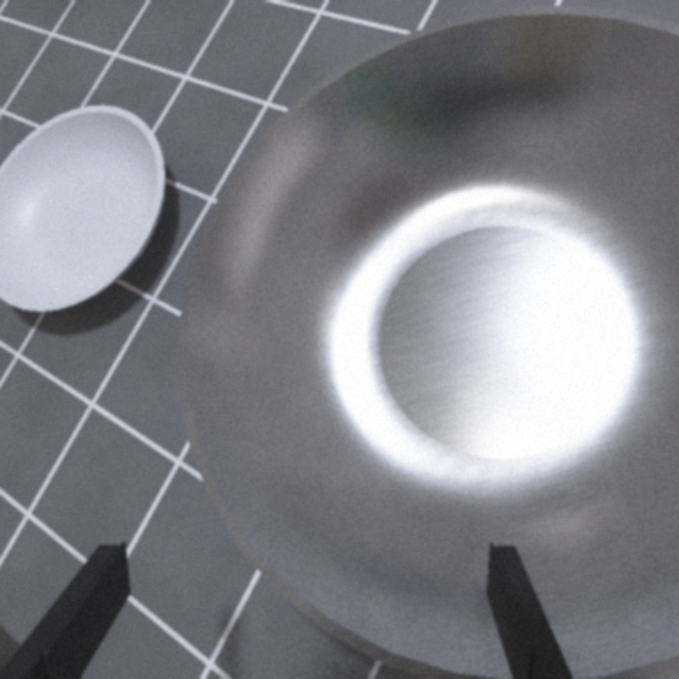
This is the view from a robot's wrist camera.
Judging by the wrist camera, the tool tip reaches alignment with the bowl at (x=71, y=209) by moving up.
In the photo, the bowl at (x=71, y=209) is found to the left of the gripper.
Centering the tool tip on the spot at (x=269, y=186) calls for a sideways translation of 0.020 meters to the left.
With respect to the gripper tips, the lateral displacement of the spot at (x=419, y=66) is 0.029 meters to the right.
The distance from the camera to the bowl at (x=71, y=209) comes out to 0.247 meters.
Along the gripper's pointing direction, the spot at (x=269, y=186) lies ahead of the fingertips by 0.096 meters.
